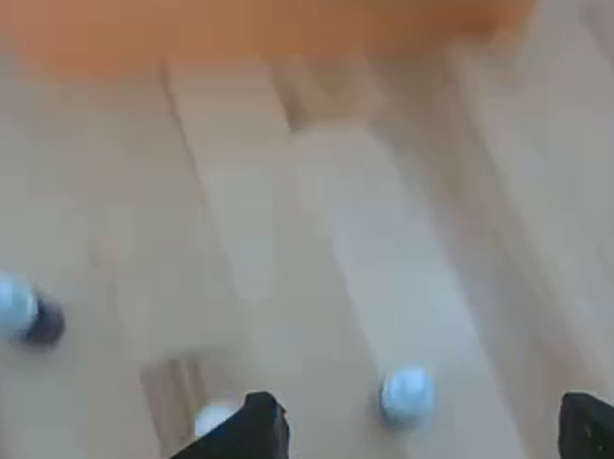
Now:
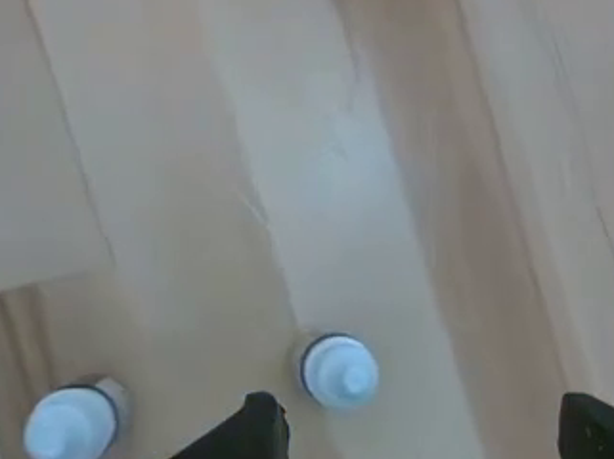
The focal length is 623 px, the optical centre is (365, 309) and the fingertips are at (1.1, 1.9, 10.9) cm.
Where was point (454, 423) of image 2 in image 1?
[506, 446]
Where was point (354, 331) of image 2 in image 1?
[419, 374]
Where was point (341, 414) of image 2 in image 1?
[413, 438]
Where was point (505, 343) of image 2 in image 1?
[542, 379]
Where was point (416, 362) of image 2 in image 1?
[469, 396]
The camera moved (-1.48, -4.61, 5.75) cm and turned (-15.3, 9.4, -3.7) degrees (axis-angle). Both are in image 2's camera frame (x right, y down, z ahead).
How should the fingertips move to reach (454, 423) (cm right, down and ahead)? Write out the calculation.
Same point in image 1: (506, 446)
Lens distortion: small
Corrected for the turn = (506, 446) rotated by (15.3, -9.4, 3.7) degrees = (396, 281)
Shift in y = 281 - 423 = -142 px
Pixels from centre = 281 - 309 = -28 px
Depth = (focal length * move down - pixels from centre * move ahead) / shift = (623 * (-4.61) - (-28) * 5.75) / (-142) = (-2872.03 - (-161)) / (-142) = -2711.03 / (-142) = 19.1 cm
Right of the camera = (x - centre x) * depth / focal length = (454 - 365) * 19.1 / 623 = 2.7 cm
Down from the camera = (y - centre y) * depth / focal length = (423 - 309) * 19.1 / 623 = 3.5 cm
From the fingertips = (right, down, depth) - fingertips = (2.7, 3.5, 19.1) - (1.1, 1.9, 10.9) = (1.6, 1.6, 8.2) cm
Between the fingers? no
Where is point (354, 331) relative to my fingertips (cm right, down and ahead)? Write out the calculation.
Same point in image 1: (419, 374)
Lens distortion: small
Corrected for the turn = (419, 374) rotated by (15.3, -9.4, 3.7) degrees = (317, 206)
Shift in y = 206 - 331 = -125 px
Pixels from centre = 206 - 309 = -103 px
Depth = (focal length * move down - pixels from centre * move ahead) / shift = (623 * (-4.61) - (-103) * 5.75) / (-125) = (-2872.03 - (-592.25)) / (-125) = -2279.78 / (-125) = 18.2 cm
Right of the camera = (x - centre x) * depth / focal length = (354 - 365) * 18.2 / 623 = -0.3 cm
Down from the camera = (y - centre y) * depth / focal length = (331 - 309) * 18.2 / 623 = 0.6 cm
From the fingertips = (right, down, depth) - fingertips = (-0.3, 0.6, 18.2) - (1.1, 1.9, 10.9) = (-1.4, -1.3, 7.3) cm
Between the fingers? no
